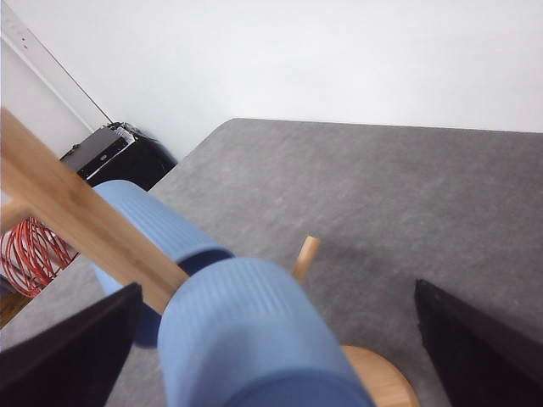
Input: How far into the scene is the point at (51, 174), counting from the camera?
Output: 0.161 m.
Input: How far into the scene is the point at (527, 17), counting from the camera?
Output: 0.375 m.
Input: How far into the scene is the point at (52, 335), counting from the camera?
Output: 0.079 m.
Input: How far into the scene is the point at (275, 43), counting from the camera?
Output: 0.663 m.
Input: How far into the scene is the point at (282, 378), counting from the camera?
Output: 0.128 m.
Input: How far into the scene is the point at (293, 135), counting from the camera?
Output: 0.755 m.
